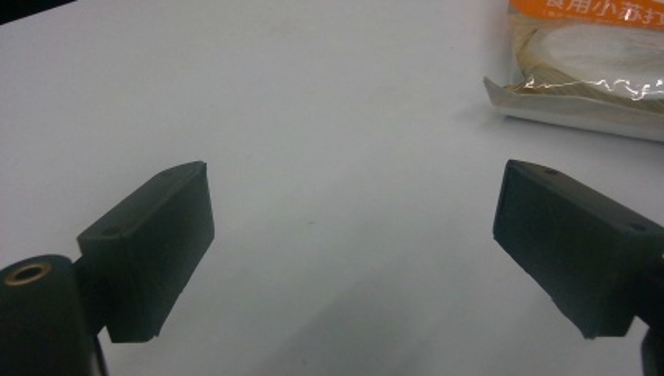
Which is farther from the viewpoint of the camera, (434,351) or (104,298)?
(434,351)

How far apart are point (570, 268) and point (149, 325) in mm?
90

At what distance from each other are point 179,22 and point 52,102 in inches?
4.65

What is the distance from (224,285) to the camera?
5.35 inches

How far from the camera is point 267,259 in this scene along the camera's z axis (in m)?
0.142

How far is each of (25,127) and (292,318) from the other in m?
0.213

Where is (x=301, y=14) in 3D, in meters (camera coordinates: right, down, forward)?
(-0.024, -0.142, 0.278)

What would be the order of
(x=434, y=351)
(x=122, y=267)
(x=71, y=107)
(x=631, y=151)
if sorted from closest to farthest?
1. (x=122, y=267)
2. (x=434, y=351)
3. (x=631, y=151)
4. (x=71, y=107)

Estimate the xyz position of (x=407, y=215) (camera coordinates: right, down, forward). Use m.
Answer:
(0.035, 0.013, 0.151)

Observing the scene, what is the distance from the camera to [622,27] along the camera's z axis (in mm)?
203

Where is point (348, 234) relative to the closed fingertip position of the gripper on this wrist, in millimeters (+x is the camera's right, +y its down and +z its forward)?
(-3, 14, 34)

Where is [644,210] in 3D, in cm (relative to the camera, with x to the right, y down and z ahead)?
(13.5, 1.0, 14.5)

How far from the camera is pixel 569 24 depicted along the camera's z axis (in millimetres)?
208

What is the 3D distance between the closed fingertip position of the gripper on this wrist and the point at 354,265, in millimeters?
36

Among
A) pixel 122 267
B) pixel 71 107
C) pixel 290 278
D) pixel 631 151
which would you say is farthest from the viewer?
pixel 71 107

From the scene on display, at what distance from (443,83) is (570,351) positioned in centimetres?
15.3

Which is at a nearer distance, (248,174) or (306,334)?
(306,334)

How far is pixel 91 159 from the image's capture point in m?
0.187

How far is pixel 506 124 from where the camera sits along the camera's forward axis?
0.183m

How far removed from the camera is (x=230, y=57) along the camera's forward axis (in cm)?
24.5

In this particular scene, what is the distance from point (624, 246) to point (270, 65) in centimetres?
21.9

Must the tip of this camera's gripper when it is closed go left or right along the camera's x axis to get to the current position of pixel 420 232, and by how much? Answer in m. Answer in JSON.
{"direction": "right", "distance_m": 0.028}

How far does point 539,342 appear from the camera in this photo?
0.380ft

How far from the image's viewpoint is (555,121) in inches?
6.98

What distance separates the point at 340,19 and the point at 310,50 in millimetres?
48

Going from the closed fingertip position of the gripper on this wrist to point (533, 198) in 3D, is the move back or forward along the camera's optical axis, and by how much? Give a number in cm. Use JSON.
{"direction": "back", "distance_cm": 2.9}

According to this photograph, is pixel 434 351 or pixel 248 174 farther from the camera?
pixel 248 174
